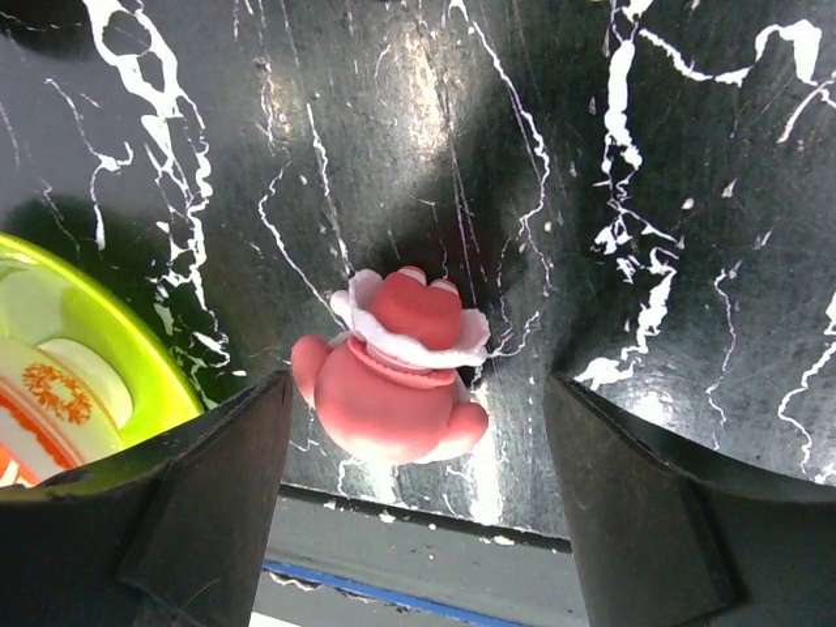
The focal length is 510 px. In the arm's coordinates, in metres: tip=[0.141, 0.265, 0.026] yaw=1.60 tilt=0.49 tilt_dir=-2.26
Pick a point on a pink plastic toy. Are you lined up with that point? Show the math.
Pink plastic toy: at (384, 388)
Going straight down, the gripper lands at: (417, 385)
Error right in the picture ~ -0.003 m
Error up in the picture ~ 0.009 m
Picture right, in the arm's axes = (cos(yaw), sin(yaw)) = (cos(1.60), sin(1.60)) = (-0.029, 1.000)
Picture up, in the arm's axes = (-sin(yaw), cos(yaw)) = (-1.000, -0.029)
Move = error right * picture right + error up * picture up = -0.003 * (-0.029, 1.000) + 0.009 * (-1.000, -0.029) = (-0.009, -0.003) m
New position = tip + move = (0.141, 0.265) + (-0.009, -0.003) = (0.132, 0.262) m
Length of the move = sqrt((-0.009)**2 + (-0.003)**2) = 0.009 m
Lined up (within 0.02 m)? 0.009 < 0.02, so yes
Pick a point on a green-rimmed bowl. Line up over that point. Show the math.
Green-rimmed bowl: at (50, 301)
Going straight down, the gripper lands at: (417, 385)
Error right in the picture ~ -0.168 m
Error up in the picture ~ -0.009 m (measured parallel to the ground, though from here the point appears above the landing spot)
Picture right, in the arm's axes = (cos(yaw), sin(yaw)) = (cos(1.60), sin(1.60)) = (-0.029, 1.000)
Picture up, in the arm's axes = (-sin(yaw), cos(yaw)) = (-1.000, -0.029)
Move = error right * picture right + error up * picture up = -0.168 * (-0.029, 1.000) + (-0.009) * (-1.000, -0.029) = (0.014, -0.168) m
New position = tip + move = (0.141, 0.265) + (0.014, -0.168) = (0.155, 0.097) m
Length of the move = sqrt(0.014**2 + (-0.168)**2) = 0.169 m
Lined up before the move (within 0.02 m)? 0.169 >= 0.02, so no
